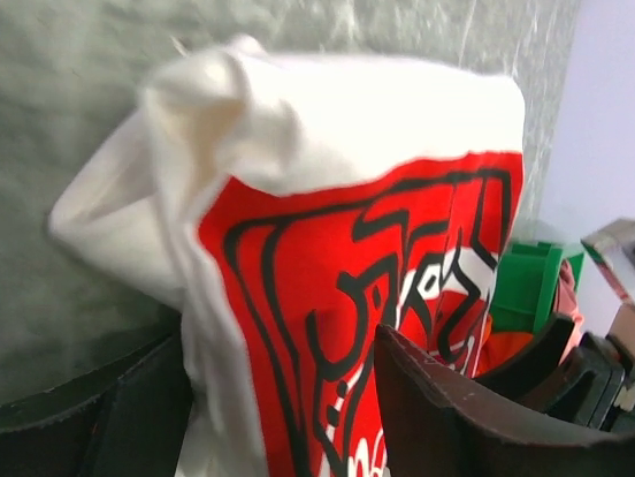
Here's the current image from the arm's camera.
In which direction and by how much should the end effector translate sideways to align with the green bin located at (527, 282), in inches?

Just about 8.6 in right.

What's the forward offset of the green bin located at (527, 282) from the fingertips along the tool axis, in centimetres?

The green bin located at (527, 282) is 19.0 cm ahead.

